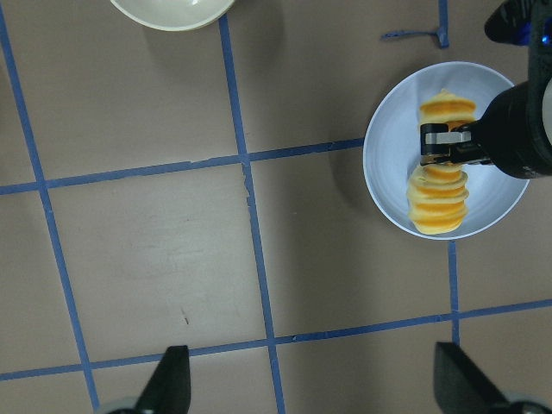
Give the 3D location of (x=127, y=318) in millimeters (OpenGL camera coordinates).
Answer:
(-193, -143, -506)

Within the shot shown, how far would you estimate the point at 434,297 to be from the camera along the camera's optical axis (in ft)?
1.685

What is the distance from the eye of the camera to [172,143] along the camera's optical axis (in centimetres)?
46.5

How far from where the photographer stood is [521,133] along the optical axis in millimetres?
276

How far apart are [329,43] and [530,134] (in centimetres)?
25.3

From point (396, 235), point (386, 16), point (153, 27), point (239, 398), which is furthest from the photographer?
point (239, 398)

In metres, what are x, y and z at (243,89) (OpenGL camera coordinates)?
(-0.041, 0.134, -0.456)

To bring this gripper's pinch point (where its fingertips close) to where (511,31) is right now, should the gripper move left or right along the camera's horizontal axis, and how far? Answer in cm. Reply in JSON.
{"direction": "right", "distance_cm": 15.9}

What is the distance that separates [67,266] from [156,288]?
4.37 inches

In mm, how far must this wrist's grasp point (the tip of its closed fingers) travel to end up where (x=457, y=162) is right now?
280

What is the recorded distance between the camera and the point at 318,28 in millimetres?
445

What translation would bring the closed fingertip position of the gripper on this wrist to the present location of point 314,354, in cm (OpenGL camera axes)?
(3.4, -13.7, -36.3)

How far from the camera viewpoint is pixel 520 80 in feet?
1.528

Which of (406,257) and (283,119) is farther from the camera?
(406,257)

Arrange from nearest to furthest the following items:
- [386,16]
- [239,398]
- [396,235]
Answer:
1. [386,16]
2. [396,235]
3. [239,398]

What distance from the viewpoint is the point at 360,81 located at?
459mm

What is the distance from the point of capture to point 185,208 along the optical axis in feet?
1.575

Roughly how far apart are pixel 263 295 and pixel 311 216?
0.386 feet

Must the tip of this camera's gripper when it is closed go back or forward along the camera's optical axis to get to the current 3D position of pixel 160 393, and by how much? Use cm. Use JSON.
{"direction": "back", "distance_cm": 4.8}

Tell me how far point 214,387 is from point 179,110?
35.8 centimetres

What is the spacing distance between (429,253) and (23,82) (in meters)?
0.519

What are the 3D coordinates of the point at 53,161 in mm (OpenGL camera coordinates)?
(-265, 52, -465)

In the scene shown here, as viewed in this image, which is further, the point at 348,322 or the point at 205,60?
the point at 348,322

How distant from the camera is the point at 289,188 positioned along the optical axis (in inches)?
18.90

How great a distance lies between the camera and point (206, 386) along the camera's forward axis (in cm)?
52.8

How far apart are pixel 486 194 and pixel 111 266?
18.30 inches
